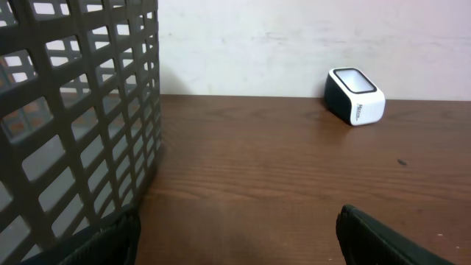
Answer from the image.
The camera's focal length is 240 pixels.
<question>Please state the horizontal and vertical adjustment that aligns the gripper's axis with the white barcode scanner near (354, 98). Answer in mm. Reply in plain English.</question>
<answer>The alignment correction needed for the white barcode scanner near (354, 98) in the gripper's own frame is 229 mm right and 72 mm down.</answer>
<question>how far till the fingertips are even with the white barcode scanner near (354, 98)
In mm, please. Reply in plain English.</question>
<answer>The forward offset of the white barcode scanner near (354, 98) from the gripper's fingertips along the tool axis is 378 mm.</answer>
